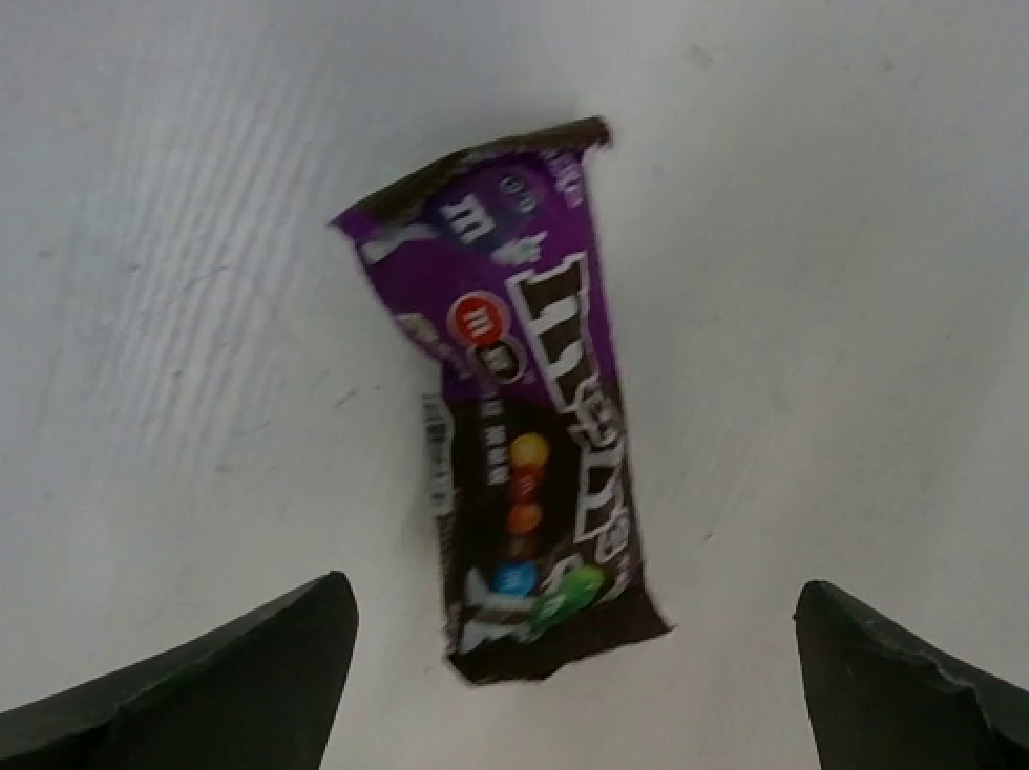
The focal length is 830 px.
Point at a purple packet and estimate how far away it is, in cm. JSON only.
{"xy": [477, 246], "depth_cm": 16.1}
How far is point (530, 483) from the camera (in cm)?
18.7
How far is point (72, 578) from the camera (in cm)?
19.6
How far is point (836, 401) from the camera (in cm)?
21.2
